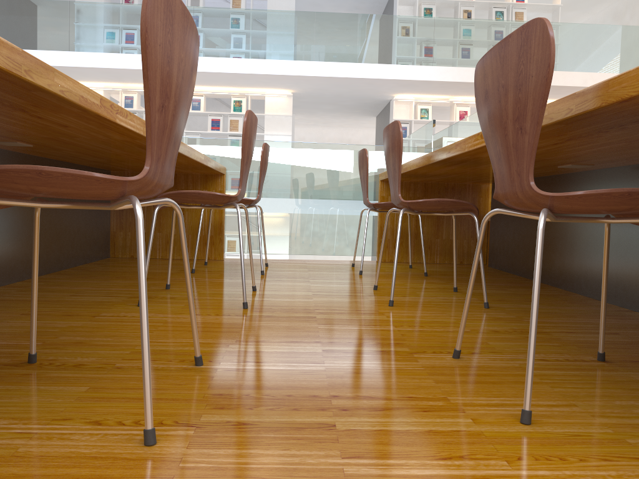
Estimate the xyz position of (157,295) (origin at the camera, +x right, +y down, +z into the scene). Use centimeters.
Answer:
(-62, 22, 213)

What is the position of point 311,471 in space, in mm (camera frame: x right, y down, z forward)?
(-11, 312, 745)

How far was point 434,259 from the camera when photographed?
3.81 metres

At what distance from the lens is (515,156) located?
1.08m

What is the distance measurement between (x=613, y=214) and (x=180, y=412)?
103 cm

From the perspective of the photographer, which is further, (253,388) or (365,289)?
(365,289)

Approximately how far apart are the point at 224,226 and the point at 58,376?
2.54 meters

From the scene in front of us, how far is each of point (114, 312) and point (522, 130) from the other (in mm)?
1362

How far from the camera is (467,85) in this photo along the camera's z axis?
8.62 metres

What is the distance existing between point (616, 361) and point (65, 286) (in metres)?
2.02

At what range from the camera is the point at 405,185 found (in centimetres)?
378

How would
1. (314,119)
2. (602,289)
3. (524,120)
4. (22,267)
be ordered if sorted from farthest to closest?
(314,119) > (22,267) > (602,289) > (524,120)

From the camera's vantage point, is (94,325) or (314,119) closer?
(94,325)

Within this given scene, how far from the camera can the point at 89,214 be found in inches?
126

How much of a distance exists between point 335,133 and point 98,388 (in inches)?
510

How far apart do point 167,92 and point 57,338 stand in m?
0.83

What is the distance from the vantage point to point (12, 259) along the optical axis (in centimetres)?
234

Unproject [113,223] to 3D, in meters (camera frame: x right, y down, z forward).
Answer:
(-1.32, -0.10, 3.55)

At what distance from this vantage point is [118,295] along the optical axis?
2105 millimetres

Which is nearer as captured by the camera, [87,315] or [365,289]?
[87,315]

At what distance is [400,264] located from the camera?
12.1 ft

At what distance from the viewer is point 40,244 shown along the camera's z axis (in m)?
2.59

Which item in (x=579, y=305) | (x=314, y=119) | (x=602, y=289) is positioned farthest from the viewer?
(x=314, y=119)
